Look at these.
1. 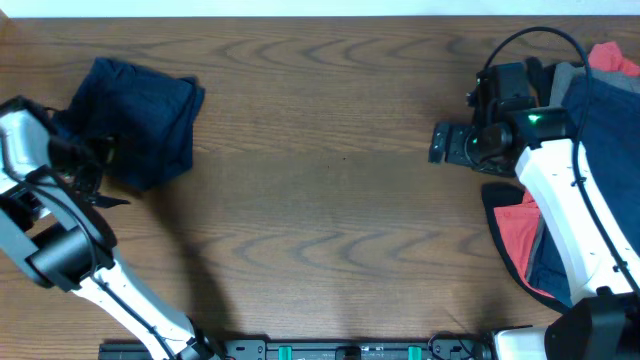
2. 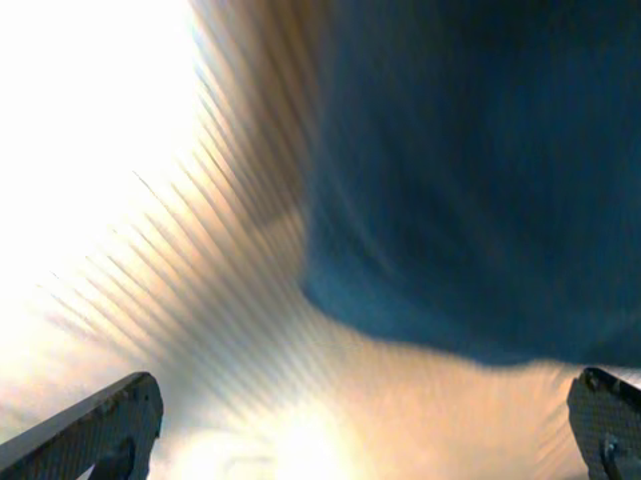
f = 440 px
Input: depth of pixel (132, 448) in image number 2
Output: 8.8 cm.
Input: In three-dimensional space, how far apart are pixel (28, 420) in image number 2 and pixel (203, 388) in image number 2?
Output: 8.1 cm.
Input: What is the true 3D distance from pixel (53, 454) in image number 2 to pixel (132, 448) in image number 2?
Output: 2.3 cm.
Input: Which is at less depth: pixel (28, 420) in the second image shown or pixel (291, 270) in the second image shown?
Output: Pixel (291, 270) in the second image shown.
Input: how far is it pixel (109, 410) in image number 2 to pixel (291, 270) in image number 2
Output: 7.8 cm.
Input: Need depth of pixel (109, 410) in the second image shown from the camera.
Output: 8.0 cm.
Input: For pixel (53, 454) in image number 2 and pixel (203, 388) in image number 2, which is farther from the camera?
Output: Pixel (203, 388) in image number 2.
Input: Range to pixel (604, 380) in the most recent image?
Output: 8.0 cm.
